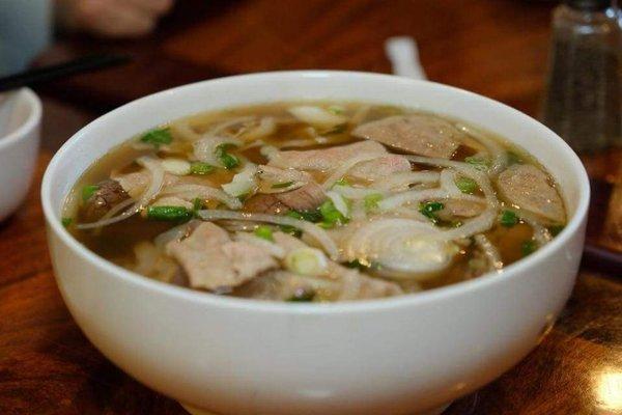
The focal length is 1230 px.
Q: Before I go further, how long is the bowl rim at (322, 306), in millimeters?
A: about 177 millimeters
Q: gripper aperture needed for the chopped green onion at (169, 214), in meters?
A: about 0.006 meters
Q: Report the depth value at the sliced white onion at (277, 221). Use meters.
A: about 0.474 meters
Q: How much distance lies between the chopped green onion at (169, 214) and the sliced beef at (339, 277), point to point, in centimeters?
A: about 8.4 centimeters
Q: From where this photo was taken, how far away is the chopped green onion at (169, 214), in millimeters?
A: about 487 millimeters
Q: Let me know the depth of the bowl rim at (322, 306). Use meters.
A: about 0.393 meters
